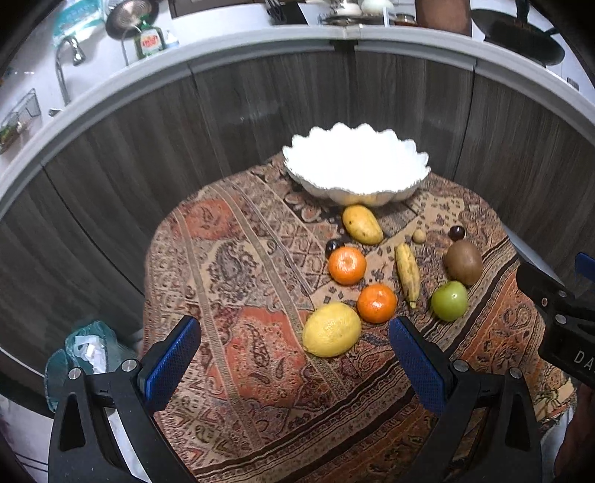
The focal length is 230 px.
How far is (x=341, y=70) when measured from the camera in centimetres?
51.1

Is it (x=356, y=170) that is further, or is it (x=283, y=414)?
(x=356, y=170)

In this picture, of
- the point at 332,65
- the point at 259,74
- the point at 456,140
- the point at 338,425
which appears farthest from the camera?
the point at 332,65

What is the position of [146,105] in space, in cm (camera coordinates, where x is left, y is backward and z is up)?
(31.0, -32.9, 30.6)

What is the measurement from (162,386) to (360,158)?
53.2 cm

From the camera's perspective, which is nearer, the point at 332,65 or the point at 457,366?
the point at 457,366

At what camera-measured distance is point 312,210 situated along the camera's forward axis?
39.3cm

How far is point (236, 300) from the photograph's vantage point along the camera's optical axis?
0.957ft

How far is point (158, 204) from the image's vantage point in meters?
0.491

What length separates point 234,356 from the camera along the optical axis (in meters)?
0.239

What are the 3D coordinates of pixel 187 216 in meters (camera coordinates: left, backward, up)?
(0.218, -0.423, 0.073)

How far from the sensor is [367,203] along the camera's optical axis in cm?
33.5

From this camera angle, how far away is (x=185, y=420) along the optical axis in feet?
0.574

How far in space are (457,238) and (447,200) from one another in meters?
0.113

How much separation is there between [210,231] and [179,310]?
0.508 feet

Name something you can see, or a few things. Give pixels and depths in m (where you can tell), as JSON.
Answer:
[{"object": "green bag", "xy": [86, 349]}, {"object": "white scalloped bowl", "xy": [355, 164], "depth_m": 0.474}, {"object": "mango", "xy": [362, 224], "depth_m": 0.319}, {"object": "banana", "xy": [407, 273], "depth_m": 0.260}, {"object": "patterned cloth", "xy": [238, 297], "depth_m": 0.293}, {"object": "lemon", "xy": [331, 329], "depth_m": 0.207}]

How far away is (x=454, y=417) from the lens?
4.1 centimetres

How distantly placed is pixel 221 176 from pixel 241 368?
1.570 feet
